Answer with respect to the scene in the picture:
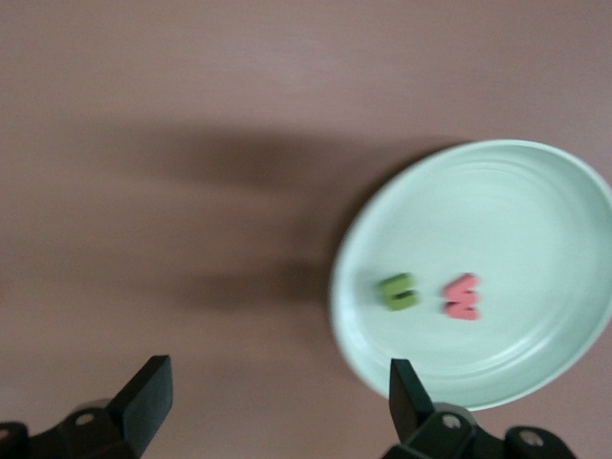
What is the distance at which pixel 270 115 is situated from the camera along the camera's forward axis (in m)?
0.224

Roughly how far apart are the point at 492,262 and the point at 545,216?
0.151 ft

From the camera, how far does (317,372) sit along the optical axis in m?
0.282

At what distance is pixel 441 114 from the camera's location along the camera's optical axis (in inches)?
9.09

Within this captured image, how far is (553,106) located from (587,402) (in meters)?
0.251

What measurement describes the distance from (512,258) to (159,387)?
23.8 centimetres

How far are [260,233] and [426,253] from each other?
0.374 ft

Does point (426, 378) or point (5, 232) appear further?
point (426, 378)

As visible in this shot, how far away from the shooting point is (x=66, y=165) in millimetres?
224

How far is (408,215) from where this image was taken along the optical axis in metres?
0.243

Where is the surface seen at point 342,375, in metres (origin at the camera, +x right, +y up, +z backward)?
(0.027, -0.111, -0.285)

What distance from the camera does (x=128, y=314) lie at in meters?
0.257

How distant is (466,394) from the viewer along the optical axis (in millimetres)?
276

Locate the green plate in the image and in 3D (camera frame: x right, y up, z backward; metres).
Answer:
[478, 220], at (0.115, 0.007, -0.249)

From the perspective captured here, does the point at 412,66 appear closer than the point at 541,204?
Yes

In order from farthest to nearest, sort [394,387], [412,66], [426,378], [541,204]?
1. [426,378]
2. [541,204]
3. [412,66]
4. [394,387]

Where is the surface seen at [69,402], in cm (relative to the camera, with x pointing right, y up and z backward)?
(-17.9, -12.8, -27.4)

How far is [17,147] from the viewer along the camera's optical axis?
0.219 meters
